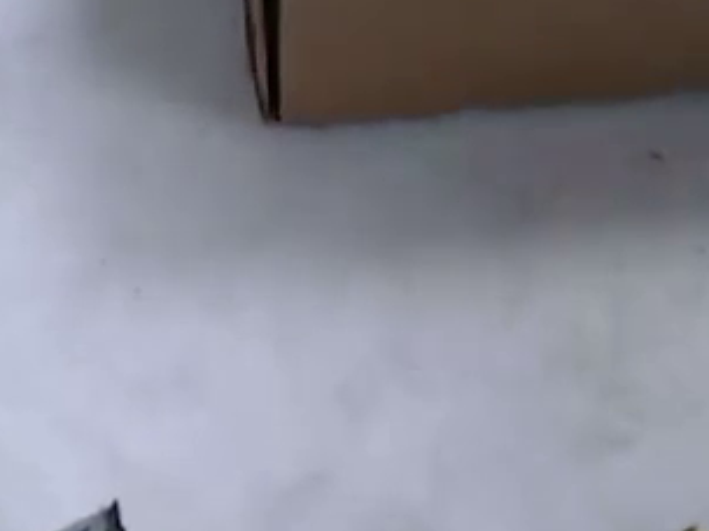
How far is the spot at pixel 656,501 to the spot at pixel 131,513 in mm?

Roughly 79 mm in a straight line.

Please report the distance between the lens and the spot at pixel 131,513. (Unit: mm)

156 mm.

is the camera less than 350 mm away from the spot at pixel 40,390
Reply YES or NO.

YES

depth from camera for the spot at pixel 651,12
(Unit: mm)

173 mm from the camera.

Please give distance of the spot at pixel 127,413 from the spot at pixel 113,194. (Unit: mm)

approx 39 mm

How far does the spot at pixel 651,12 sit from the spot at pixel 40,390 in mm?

Just about 112 mm.

